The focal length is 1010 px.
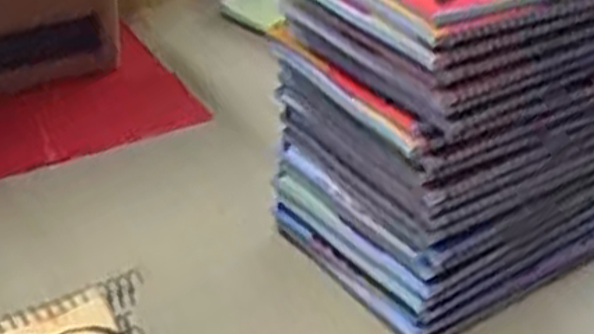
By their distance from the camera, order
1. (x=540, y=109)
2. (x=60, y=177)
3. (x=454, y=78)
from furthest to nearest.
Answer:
(x=60, y=177)
(x=540, y=109)
(x=454, y=78)

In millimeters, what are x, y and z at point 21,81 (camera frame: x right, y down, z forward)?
(-241, -75, 896)

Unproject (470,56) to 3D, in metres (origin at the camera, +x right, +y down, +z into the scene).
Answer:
(0.093, -0.059, 0.535)

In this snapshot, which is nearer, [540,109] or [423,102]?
[423,102]

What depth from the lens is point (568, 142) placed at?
64.7 centimetres

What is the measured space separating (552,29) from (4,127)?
51.8cm

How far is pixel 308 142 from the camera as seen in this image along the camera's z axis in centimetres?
69.5

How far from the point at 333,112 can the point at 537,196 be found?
0.146 m

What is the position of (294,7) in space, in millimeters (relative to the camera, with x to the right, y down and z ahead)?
(-2, -98, 621)

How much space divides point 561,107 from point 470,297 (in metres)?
0.138

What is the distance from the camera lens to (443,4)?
53.7cm

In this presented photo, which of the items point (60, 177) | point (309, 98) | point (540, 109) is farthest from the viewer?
point (60, 177)

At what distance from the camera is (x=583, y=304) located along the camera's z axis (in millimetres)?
717

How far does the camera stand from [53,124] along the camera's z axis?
2.986 feet

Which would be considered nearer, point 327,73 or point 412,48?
point 412,48

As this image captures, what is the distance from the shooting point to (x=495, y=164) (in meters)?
0.607

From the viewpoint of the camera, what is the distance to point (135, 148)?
33.95 inches

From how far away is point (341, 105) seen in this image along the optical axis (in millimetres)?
636

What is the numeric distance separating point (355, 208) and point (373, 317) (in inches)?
2.88

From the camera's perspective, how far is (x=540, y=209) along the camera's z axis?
0.671 m

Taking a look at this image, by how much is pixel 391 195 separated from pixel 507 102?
95mm

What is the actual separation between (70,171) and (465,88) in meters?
0.396

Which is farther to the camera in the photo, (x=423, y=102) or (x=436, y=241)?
(x=436, y=241)
